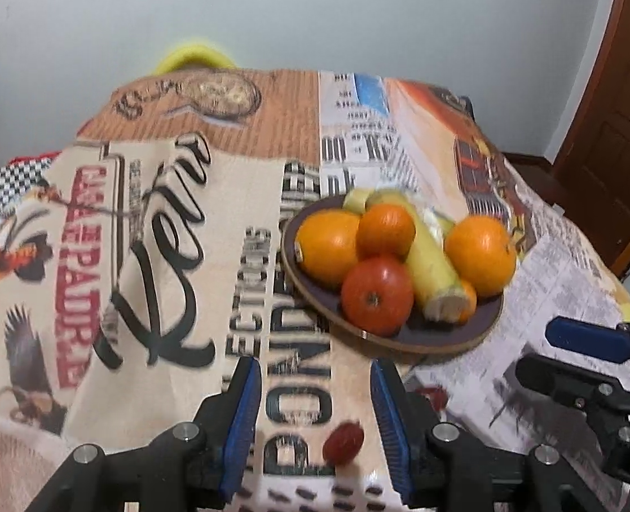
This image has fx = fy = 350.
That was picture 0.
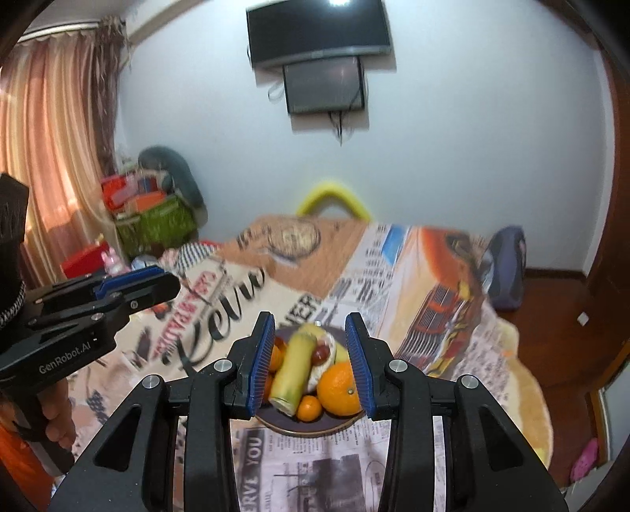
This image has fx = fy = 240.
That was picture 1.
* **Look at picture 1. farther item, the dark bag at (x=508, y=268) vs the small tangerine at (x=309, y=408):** the dark bag
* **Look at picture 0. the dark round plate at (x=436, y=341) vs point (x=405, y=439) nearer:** point (x=405, y=439)
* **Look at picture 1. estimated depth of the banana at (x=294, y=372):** 26.9 cm
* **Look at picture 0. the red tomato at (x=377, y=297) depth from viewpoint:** 20.3 cm
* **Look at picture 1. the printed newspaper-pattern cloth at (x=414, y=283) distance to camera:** 43.8 cm
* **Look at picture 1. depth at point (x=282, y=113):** 115.9 cm
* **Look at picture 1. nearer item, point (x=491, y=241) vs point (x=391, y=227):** point (x=391, y=227)
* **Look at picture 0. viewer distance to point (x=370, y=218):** 21.6 cm
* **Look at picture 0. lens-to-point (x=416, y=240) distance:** 23.5 cm
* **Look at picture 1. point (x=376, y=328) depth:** 38.0 cm
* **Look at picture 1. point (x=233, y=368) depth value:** 7.4 cm
